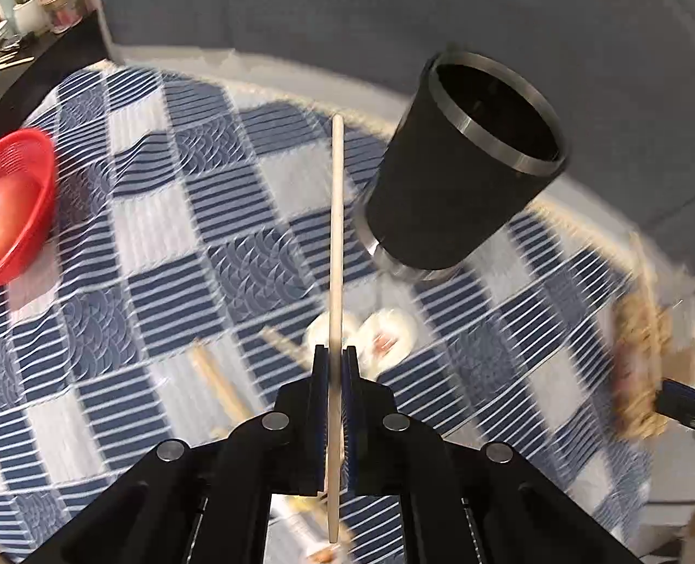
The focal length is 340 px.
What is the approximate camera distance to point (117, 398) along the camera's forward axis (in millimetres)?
203

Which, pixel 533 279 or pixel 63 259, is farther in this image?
pixel 533 279

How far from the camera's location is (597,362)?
308 mm

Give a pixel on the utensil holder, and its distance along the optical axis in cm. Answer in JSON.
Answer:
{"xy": [463, 175], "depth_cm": 16.9}

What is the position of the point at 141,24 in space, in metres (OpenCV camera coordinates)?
(-0.286, -0.363, 0.298)

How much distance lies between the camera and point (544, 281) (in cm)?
32.4

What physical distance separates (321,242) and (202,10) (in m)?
0.338

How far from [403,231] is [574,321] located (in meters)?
0.245

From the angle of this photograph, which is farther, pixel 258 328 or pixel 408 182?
pixel 258 328

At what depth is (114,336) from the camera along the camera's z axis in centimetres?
21.8

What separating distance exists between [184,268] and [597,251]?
0.490m

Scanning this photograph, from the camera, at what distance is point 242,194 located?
0.926 feet

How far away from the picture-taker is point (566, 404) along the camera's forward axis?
0.926 feet

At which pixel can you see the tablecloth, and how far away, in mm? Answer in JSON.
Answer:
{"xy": [158, 225], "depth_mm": 255}

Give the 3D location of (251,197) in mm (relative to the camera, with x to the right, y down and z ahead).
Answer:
(-85, -75, 283)

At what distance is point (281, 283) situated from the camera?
263 millimetres

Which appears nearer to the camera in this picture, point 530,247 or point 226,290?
point 226,290

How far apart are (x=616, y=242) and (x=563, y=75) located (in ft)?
0.911

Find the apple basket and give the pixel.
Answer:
(1,213)

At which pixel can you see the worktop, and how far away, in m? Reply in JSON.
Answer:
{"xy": [180, 300], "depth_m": 0.241}

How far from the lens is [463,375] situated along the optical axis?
0.886 feet
